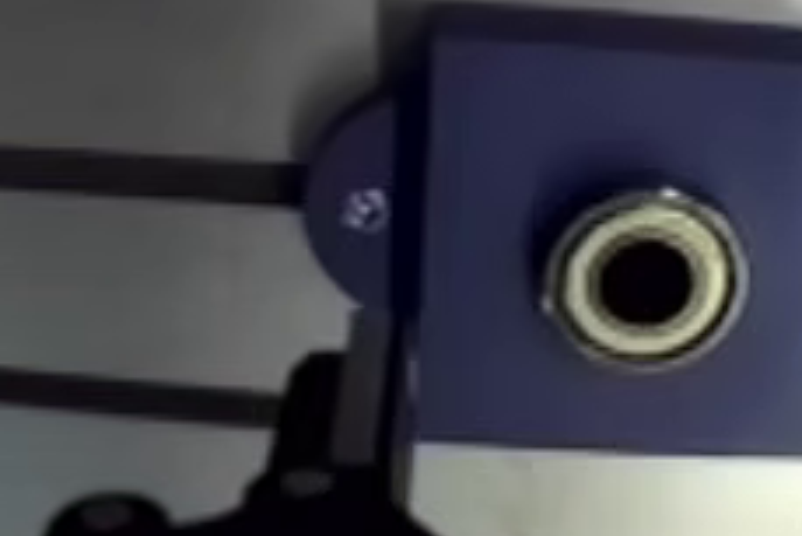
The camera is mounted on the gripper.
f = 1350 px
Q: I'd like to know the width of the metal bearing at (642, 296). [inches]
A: 1.3
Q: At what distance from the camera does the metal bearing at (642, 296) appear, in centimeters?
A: 23.0
